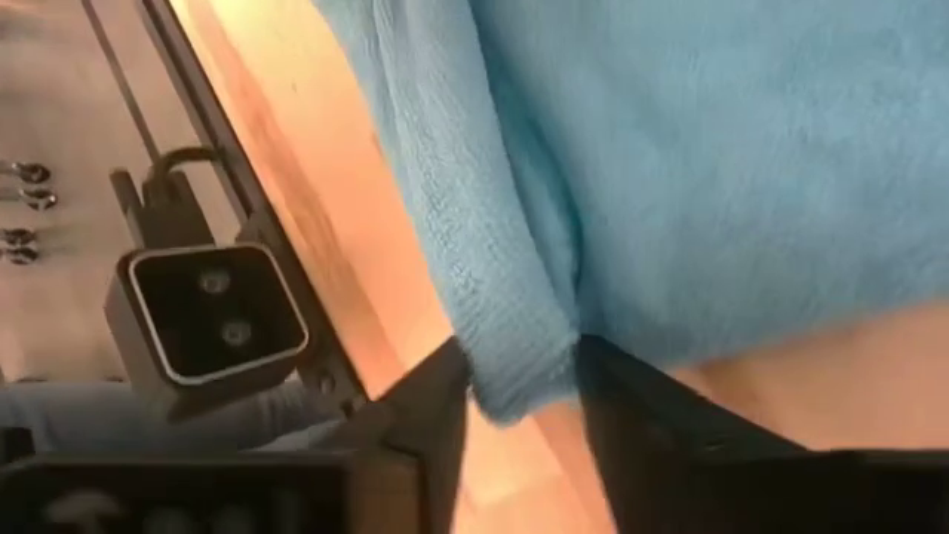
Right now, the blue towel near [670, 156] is 5.1 centimeters from the gripper tips.
